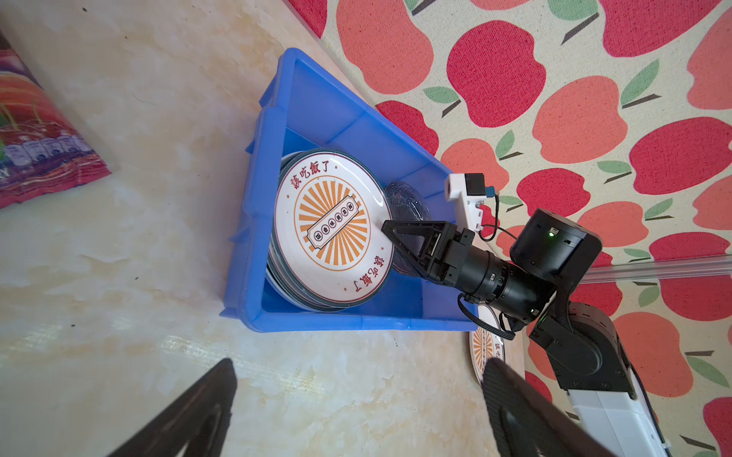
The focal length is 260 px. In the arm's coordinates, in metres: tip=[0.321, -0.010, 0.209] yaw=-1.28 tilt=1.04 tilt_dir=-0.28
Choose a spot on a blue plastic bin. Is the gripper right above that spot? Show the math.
Blue plastic bin: at (313, 115)
Spot straight below the gripper: (208, 343)
Gap right in the image ≈ 0.062 m
Gap up in the image ≈ 0.241 m
Image right, in the arm's axes = (cos(yaw), sin(yaw)) = (cos(-1.28), sin(-1.28)) = (0.287, -0.958)
Image up, in the arm's axes = (-sin(yaw), cos(yaw)) = (0.958, 0.287)
Move = gap right * image right + gap up * image up = 0.062 * (0.287, -0.958) + 0.241 * (0.958, 0.287) = (0.249, 0.010) m
Target = tip + move = (0.321, -0.010) + (0.249, 0.010) = (0.570, 0.000) m
Distance to move = sqrt(0.249^2 + 0.010^2) = 0.249 m
Lined up (within 0.02 m)? 0.249 >= 0.02, so no
